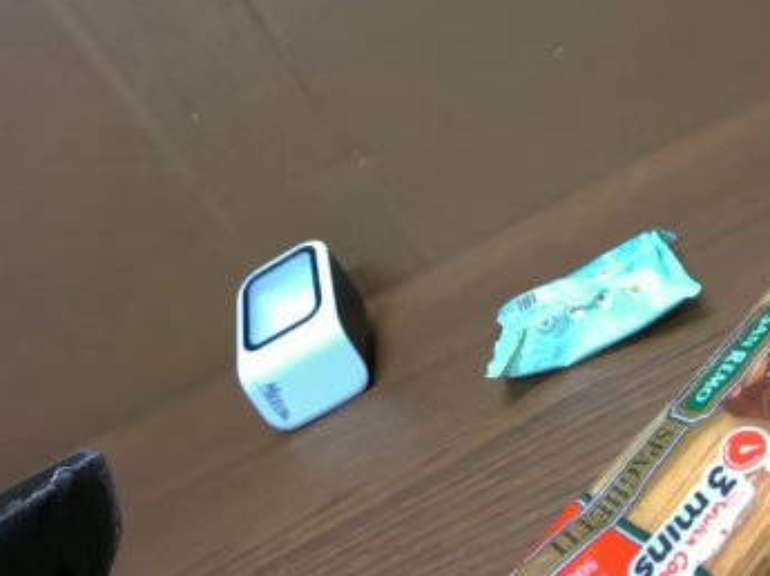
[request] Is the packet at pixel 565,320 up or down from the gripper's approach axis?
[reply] Down.
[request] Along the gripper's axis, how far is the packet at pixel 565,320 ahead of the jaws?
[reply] 30.3 centimetres.
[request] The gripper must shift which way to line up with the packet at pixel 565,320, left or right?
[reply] Right.
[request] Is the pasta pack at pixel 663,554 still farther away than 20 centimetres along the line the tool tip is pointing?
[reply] No.
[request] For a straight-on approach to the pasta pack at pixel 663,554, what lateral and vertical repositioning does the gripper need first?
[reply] Right 6.9 centimetres; down 14.0 centimetres.
